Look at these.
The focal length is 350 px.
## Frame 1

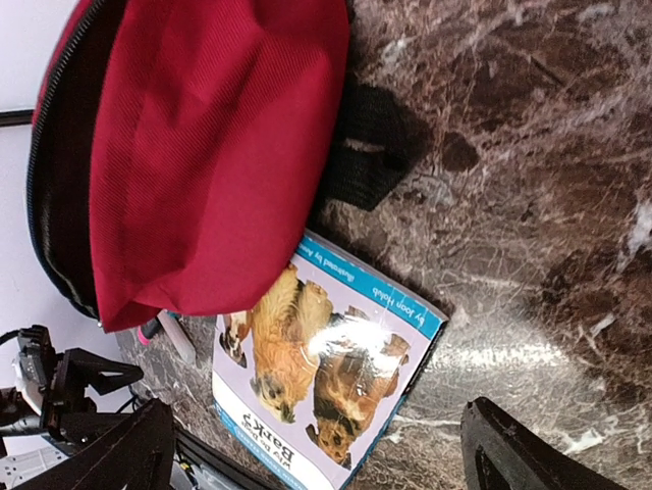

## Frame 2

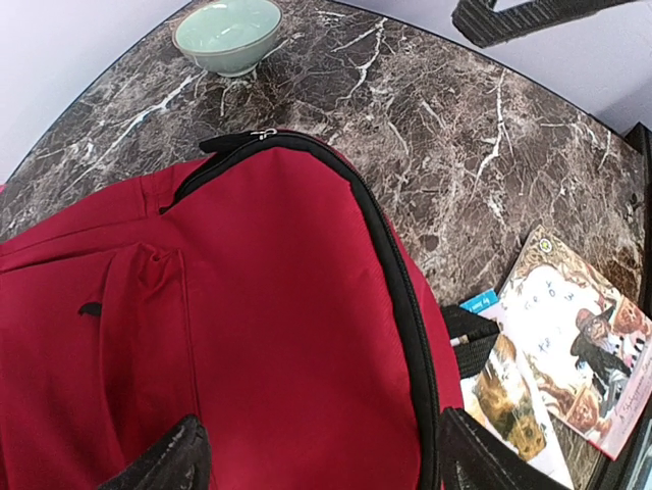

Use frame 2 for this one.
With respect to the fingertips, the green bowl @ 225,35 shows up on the left side of the frame.
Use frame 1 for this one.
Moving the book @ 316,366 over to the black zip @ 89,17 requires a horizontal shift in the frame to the left.
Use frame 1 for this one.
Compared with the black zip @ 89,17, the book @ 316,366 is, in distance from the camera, farther.
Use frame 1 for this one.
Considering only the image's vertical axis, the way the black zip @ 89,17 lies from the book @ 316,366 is up.
